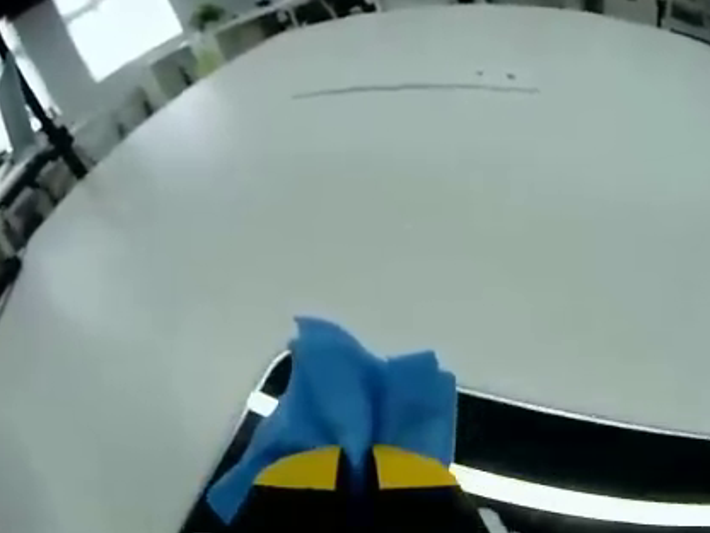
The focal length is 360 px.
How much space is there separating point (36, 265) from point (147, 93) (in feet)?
15.232

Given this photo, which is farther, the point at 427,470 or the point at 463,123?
the point at 463,123

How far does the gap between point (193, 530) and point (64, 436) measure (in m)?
0.139

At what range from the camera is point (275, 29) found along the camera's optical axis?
3.488m

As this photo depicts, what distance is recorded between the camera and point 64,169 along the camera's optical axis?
0.784m

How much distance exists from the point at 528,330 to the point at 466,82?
11.58 inches

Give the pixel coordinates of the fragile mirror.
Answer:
(627, 468)

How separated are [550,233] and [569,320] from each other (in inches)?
2.21

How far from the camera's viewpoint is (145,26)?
3.406 metres

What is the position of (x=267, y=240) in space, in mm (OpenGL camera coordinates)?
(-58, 18, -235)

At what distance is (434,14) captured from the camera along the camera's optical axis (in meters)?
0.644

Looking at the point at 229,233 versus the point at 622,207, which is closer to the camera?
the point at 622,207

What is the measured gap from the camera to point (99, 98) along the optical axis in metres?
3.306

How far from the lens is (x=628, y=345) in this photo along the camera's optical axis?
0.410ft

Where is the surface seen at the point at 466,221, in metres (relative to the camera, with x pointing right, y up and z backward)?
(0.064, 0.026, -0.200)

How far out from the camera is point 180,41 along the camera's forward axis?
3839mm

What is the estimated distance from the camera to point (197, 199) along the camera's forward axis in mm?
307

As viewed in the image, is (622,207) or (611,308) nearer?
(611,308)
